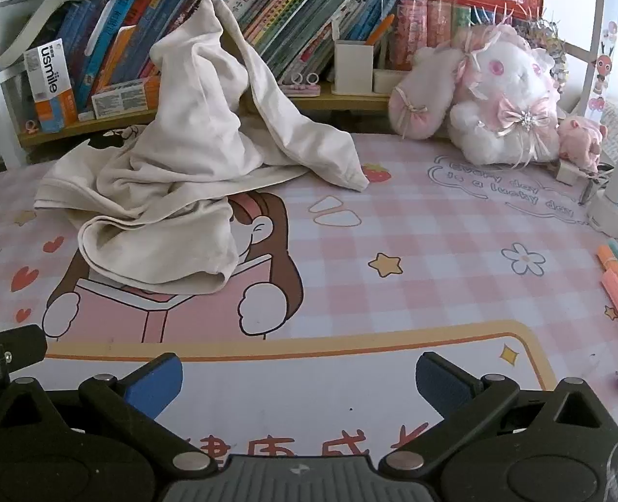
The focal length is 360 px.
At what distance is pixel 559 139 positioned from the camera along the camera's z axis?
369mm

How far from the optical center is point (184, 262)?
25.7cm

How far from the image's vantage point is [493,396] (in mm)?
72

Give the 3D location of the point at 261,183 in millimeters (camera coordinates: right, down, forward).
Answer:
(-44, -63, 332)

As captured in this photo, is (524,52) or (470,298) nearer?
(470,298)

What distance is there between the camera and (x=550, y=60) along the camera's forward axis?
0.336 meters

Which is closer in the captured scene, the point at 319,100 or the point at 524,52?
the point at 524,52

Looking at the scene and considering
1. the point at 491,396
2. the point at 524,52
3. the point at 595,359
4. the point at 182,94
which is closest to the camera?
the point at 491,396

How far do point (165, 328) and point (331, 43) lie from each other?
440 millimetres

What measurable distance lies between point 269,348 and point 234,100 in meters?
0.241

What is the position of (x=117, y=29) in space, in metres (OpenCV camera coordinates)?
(-0.282, -0.338, 0.415)

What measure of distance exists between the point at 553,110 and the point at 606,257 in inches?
8.30

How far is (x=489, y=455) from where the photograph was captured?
0.053 metres

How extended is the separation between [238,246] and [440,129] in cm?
29.9

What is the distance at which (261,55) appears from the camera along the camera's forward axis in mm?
465

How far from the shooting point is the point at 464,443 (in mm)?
59

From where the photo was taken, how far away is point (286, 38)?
45.1 centimetres

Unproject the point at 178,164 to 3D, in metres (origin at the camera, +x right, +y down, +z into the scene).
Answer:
(-0.109, -0.074, 0.287)

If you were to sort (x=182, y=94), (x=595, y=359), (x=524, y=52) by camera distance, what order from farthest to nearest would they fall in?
(x=524, y=52), (x=182, y=94), (x=595, y=359)

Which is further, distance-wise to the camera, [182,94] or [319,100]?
[319,100]

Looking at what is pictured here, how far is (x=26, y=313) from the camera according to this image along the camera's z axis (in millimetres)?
227

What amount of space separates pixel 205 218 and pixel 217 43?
168 millimetres

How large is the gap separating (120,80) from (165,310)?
0.432 m
